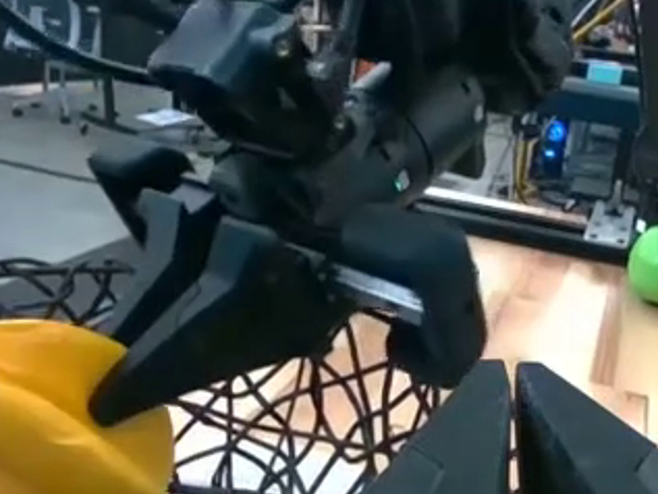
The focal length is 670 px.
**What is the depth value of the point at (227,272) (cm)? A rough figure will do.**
Looks like 23 cm.

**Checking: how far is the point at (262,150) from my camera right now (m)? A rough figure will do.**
Somewhere near 0.24 m.

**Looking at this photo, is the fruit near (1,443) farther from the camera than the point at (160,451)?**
No.

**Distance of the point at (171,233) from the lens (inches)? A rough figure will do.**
I'd say 10 in.

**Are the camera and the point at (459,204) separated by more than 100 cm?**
No.

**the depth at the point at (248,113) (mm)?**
Roughly 222 mm.

